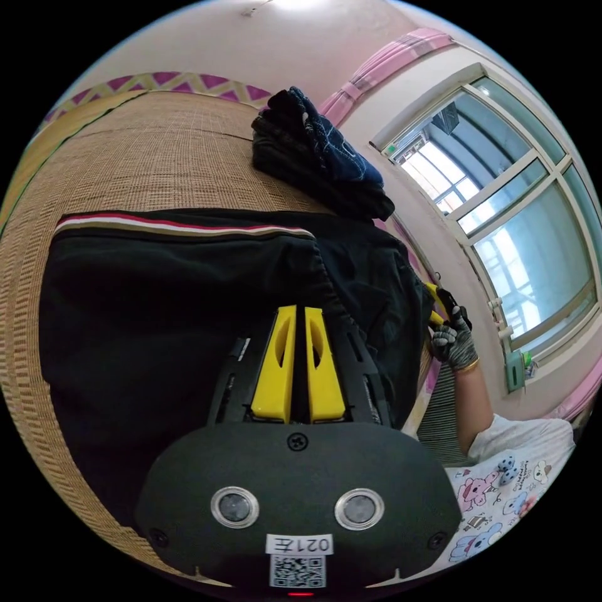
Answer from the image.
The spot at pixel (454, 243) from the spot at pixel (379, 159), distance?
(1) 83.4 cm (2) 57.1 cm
1
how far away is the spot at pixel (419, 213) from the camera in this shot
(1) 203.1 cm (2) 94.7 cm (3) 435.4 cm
2
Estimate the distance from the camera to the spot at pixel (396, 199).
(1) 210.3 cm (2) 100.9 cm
2
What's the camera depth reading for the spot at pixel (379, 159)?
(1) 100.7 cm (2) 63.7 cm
1
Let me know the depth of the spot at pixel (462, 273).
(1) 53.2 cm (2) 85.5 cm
2
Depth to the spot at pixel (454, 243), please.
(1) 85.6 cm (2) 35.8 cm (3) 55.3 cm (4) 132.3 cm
1
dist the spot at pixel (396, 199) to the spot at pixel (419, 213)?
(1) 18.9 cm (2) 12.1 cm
1
